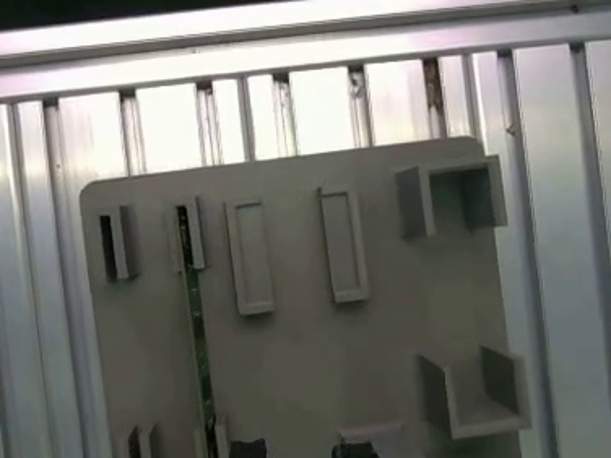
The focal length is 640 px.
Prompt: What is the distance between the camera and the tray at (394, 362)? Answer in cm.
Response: 32.9 cm.

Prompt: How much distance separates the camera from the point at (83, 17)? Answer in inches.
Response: 44.3 in.

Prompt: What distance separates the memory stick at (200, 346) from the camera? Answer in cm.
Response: 31.8 cm.

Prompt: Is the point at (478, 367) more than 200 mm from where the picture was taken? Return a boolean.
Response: True

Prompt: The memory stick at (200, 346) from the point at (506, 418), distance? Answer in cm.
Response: 14.8 cm.

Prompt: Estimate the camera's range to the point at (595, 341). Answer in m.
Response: 0.348 m.

